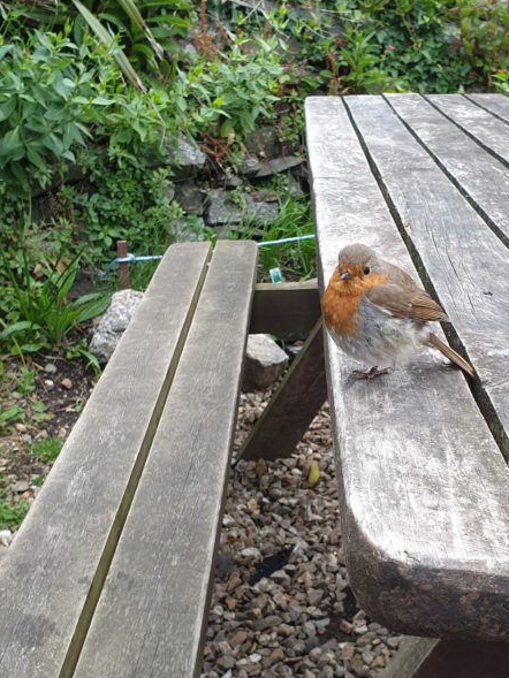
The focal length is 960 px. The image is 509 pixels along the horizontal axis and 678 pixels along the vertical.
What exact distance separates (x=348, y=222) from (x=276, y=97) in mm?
3601

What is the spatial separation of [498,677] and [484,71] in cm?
565

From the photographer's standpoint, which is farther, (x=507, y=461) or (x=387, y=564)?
(x=507, y=461)

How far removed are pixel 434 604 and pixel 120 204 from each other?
13.7 feet

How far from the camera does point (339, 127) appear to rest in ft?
10.3

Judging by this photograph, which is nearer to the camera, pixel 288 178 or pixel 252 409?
pixel 252 409

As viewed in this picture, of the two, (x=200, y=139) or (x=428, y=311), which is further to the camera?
(x=200, y=139)

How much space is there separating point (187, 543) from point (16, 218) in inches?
132

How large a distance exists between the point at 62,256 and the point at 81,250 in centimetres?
9

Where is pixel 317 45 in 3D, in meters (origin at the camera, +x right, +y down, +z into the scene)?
(0.38, -1.74, 5.91)

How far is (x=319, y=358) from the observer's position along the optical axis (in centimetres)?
327

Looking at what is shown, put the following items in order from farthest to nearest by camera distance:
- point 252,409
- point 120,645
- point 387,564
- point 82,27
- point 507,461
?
1. point 82,27
2. point 252,409
3. point 120,645
4. point 507,461
5. point 387,564

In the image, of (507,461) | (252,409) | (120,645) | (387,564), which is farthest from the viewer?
(252,409)

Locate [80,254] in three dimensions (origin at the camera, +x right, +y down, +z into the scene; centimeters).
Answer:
(-82, -39, 467)

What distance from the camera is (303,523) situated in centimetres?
335

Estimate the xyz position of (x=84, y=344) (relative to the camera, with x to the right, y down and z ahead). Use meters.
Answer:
(-0.75, 0.03, 4.36)

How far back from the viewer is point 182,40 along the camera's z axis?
577 centimetres

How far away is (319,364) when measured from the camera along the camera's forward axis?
3.31 meters

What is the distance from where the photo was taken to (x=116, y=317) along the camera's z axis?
13.6ft

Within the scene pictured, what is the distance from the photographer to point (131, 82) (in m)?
5.09

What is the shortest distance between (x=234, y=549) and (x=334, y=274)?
187 centimetres

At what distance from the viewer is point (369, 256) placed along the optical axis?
59.4 inches

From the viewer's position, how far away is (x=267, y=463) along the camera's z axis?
144 inches
